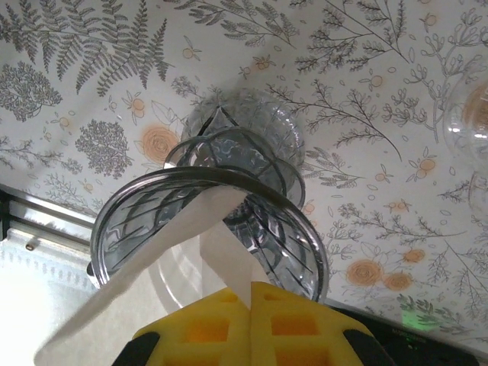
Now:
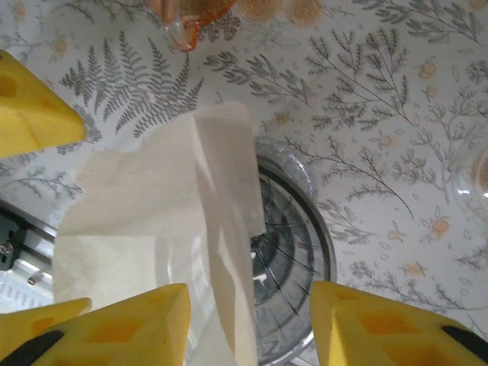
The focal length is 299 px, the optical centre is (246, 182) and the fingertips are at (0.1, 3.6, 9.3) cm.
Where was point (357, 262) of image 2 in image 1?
[345, 204]
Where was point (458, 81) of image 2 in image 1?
[463, 4]
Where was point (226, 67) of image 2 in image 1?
[192, 3]
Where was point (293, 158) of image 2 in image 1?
[277, 112]
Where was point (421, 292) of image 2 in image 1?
[404, 225]
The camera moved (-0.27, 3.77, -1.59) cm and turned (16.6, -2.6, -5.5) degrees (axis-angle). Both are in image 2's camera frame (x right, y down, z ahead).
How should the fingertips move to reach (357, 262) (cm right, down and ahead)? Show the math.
Same point in image 1: (345, 204)
Lens distortion: small
With the camera's turn undone = (345, 204) rotated by (-16.6, 2.6, 5.5) degrees = (361, 308)
Parallax in y = 308 − 262 = 46 px
Pixels from centre = 308 − 182 = 126 px
Depth = (focal length × move down − pixels from centre × move ahead) / parallax = (299 × 3.77 − 126 × (-1.59)) / 46 = (1127.23 − (-200.34)) / 46 = 1327.57 / 46 = 28.9 cm
Right of the camera = (x − centre x) × depth / focal length = (357 − 246) × 28.9 / 299 = 10.7 cm
Down from the camera = (y − centre y) × depth / focal length = (262 − 182) × 28.9 / 299 = 7.7 cm
From the fingertips = (right, down, depth) − fingertips = (10.7, 7.7, 28.9) − (0.1, 3.6, 9.3) = (10.6, 4.1, 19.6) cm
Is that point where the fingertips would close? no
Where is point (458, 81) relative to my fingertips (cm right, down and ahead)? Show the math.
Same point in image 1: (463, 4)
Lens distortion: small
With the camera's turn undone = (463, 4) rotated by (-16.6, 2.6, 5.5) degrees = (470, 122)
Parallax in y = 122 − 81 = 41 px
Pixels from centre = 122 − 182 = -60 px
Depth = (focal length × move down − pixels from centre × move ahead) / parallax = (299 × 3.77 − (-60) × (-1.59)) / 41 = (1127.23 − 95.4) / 41 = 1031.83 / 41 = 25.2 cm
Right of the camera ≈ 18.2 cm
Down from the camera ≈ -8.6 cm
From the fingertips = (right, down, depth) − fingertips = (18.2, -8.6, 25.2) − (0.1, 3.6, 9.3) = (18.1, -12.2, 15.9) cm
Is that point where the fingertips would close? no
